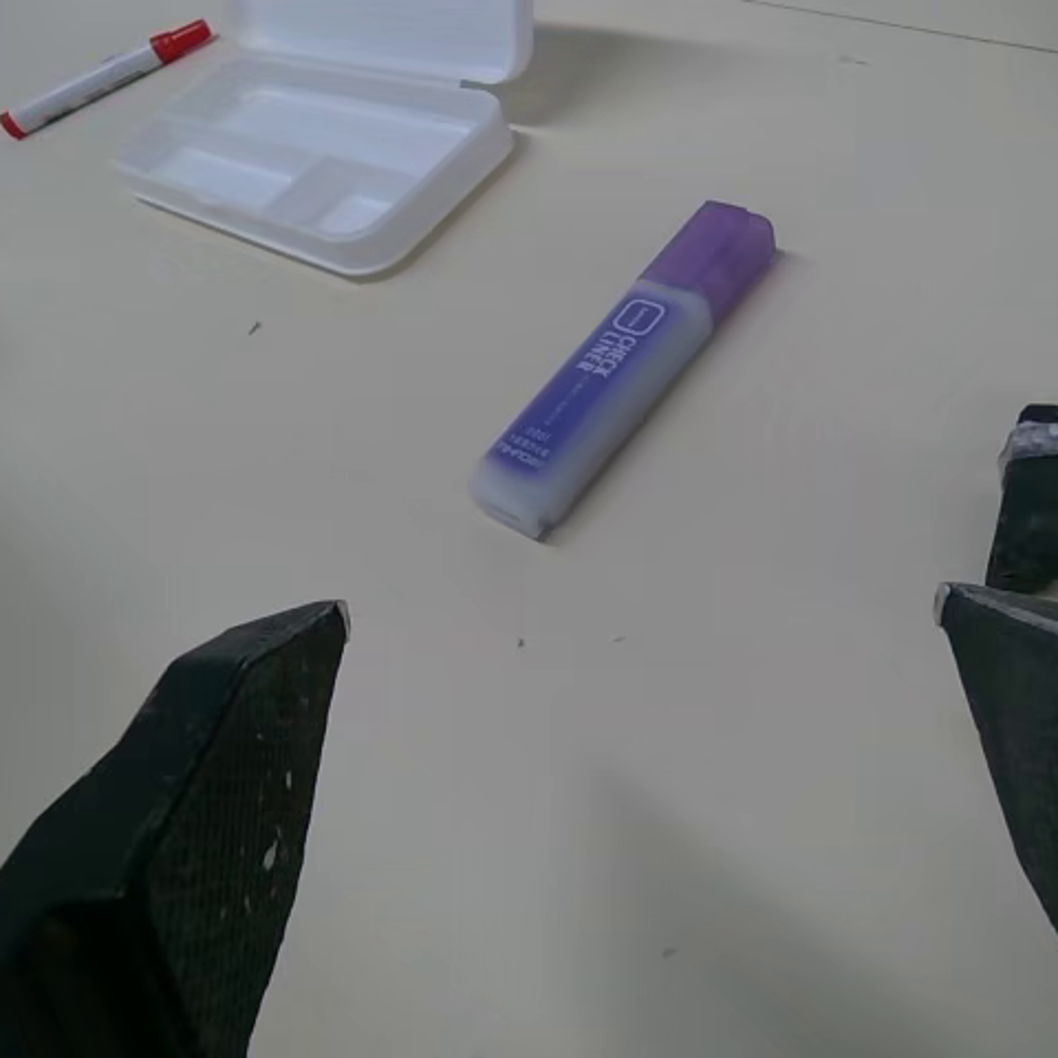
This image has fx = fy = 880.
Operator: Based on the photo, is the lid narrow enough to grip with fingers that open to 50mm?
Robot: Yes.
Operator: Is the red marker at [164, 49] to the left or right of the lid in the image?
Robot: Left.
Operator: Compared to the red marker at [164, 49], which way vertically is the purple marker at [552, 452] in the image, down or up?
Robot: Down.
Operator: If a person carried the red marker at [164, 49] to the purple marker at [552, 452], would they be moving it farther from the camera or closer to the camera?
Robot: Closer.
